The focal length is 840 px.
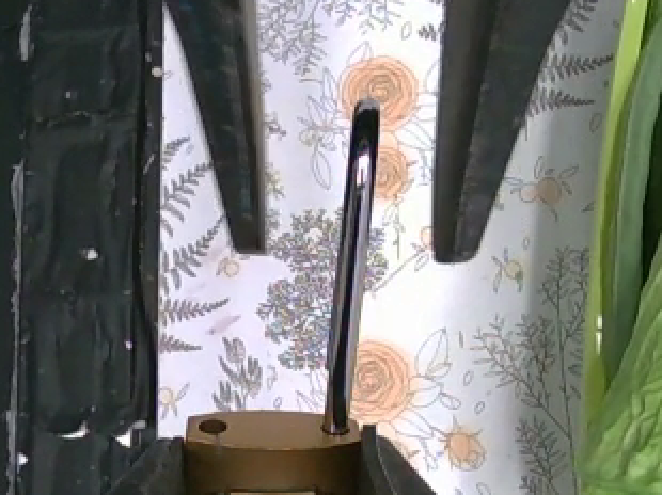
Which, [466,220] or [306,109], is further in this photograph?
[306,109]

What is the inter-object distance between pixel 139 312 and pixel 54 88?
0.435ft

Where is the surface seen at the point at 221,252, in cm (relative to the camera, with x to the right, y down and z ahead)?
(-5.6, 0.3, 42.9)

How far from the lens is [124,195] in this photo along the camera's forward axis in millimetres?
442

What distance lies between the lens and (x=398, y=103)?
43.8cm

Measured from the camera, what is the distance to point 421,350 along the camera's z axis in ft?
1.347

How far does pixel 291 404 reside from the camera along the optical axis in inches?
16.14

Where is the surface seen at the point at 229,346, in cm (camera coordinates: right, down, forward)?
(-5.1, 5.0, 41.9)

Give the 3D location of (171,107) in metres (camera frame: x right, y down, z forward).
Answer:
(-0.084, -0.073, 0.448)

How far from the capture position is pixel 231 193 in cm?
12.8

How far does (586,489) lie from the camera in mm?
284

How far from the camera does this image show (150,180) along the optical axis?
1.452 ft

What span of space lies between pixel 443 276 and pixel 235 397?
0.119 metres

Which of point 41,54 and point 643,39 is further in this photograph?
point 41,54

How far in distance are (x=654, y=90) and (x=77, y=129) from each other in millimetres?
284

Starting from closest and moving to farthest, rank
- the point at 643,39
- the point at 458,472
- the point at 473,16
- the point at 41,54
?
the point at 473,16 < the point at 643,39 < the point at 458,472 < the point at 41,54

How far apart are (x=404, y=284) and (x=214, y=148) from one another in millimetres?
303

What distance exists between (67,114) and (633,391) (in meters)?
0.322

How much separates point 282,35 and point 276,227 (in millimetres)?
102

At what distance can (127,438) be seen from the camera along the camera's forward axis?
1.363ft

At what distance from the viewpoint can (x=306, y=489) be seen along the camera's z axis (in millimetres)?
138

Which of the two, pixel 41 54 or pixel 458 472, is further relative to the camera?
pixel 41 54

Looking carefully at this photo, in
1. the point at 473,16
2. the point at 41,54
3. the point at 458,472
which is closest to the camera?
the point at 473,16
